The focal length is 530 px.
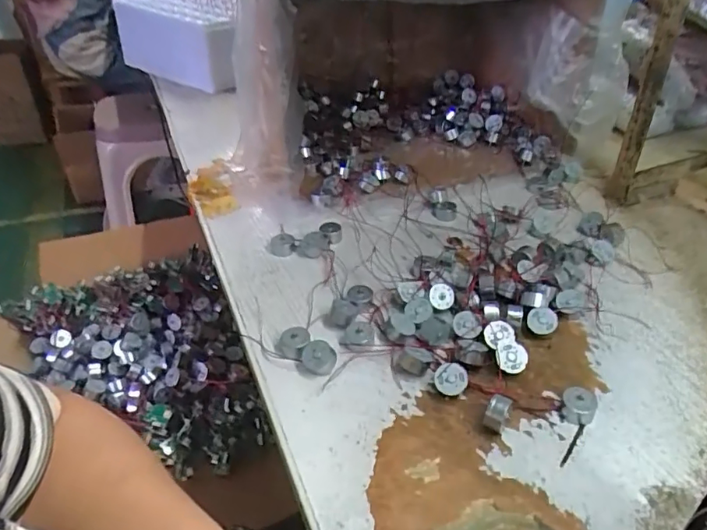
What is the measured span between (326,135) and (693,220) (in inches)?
18.13

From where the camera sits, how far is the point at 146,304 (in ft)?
2.566

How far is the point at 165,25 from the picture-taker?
1.025m

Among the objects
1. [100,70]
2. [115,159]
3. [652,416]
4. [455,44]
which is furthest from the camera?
[100,70]

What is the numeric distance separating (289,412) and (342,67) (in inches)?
22.16

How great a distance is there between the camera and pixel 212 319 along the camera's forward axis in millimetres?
767

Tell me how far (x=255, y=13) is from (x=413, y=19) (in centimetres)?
20.6

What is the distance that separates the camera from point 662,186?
0.618 meters

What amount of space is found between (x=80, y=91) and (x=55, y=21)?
0.277 meters

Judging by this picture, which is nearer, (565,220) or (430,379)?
(430,379)

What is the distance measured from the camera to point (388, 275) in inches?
18.43

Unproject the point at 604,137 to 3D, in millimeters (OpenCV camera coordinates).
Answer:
(320, -162, 659)

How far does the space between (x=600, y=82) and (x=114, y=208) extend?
1393 mm

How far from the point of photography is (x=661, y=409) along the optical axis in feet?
1.201

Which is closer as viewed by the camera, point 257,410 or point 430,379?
point 430,379

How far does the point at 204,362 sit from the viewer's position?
27.05 inches

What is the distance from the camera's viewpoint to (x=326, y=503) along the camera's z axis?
321mm

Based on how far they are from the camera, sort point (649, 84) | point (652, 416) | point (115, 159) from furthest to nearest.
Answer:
point (115, 159)
point (649, 84)
point (652, 416)

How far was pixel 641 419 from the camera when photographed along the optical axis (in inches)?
14.05

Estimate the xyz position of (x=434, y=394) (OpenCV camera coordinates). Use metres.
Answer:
(0.060, 0.096, 0.387)

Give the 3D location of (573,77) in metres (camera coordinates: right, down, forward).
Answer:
(0.258, -0.220, 0.609)

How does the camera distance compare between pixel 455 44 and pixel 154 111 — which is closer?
pixel 455 44

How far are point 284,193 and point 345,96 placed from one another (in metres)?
0.242
